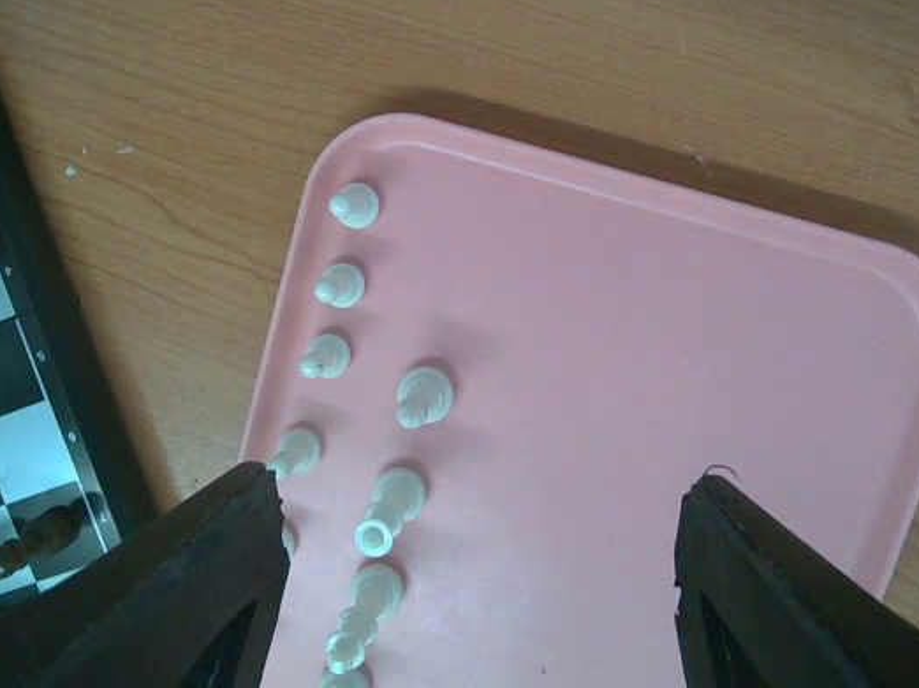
1. Measure the gap from the fingertips to the pink tray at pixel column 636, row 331.
The gap is 15.1 cm.
2. Does the chessboard at pixel column 16, row 431 lie on the left-hand or right-hand side of the gripper?
Should be left.
3. Along the approach direction, how far is the chessboard at pixel column 16, row 431 past the fingertips?
12.7 cm more.
